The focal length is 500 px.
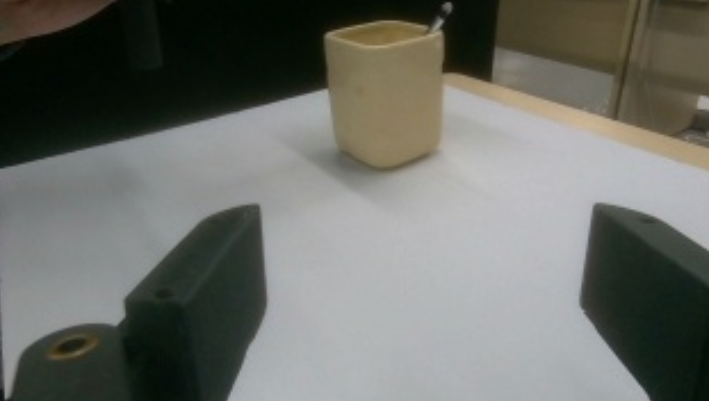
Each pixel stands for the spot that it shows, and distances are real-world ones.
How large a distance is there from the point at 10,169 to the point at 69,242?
0.596 feet

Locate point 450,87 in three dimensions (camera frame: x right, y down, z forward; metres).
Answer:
(0.124, -0.145, 0.632)

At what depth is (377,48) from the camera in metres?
0.38

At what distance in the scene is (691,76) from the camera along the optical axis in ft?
4.94

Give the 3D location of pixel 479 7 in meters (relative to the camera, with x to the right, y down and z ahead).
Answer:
(0.346, -0.530, 1.345)

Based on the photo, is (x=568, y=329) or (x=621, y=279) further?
(x=568, y=329)

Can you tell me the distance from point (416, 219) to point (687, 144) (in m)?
0.31

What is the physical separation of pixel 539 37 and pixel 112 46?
1.57 m

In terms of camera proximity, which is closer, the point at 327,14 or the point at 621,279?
the point at 621,279

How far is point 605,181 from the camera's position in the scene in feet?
1.31

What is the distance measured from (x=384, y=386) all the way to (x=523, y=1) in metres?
2.01

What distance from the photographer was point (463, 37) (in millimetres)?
1362

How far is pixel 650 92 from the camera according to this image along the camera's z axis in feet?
5.84

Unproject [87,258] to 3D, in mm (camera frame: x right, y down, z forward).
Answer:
(-188, 41, 359)

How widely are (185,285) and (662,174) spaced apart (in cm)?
43.9

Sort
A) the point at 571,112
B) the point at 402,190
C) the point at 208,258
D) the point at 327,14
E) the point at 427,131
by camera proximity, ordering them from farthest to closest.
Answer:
1. the point at 327,14
2. the point at 571,112
3. the point at 427,131
4. the point at 402,190
5. the point at 208,258

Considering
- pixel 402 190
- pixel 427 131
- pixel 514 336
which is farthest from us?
pixel 427 131

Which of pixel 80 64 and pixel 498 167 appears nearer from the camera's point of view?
pixel 498 167

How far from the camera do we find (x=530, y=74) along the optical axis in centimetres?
278.8

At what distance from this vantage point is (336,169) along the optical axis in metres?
0.45

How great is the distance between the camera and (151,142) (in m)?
0.53

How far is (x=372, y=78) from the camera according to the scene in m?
0.40
